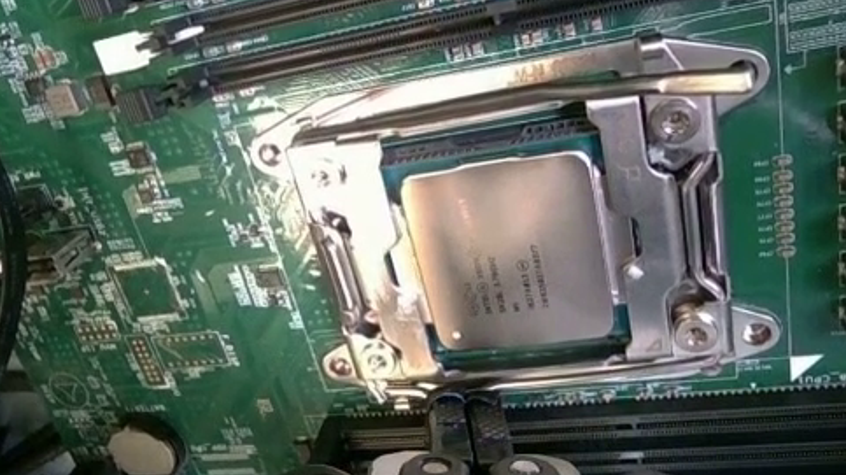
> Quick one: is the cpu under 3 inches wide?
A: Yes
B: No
A
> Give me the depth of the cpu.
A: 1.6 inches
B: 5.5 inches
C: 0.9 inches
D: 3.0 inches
B
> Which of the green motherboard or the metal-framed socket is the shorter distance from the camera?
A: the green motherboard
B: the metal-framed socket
B
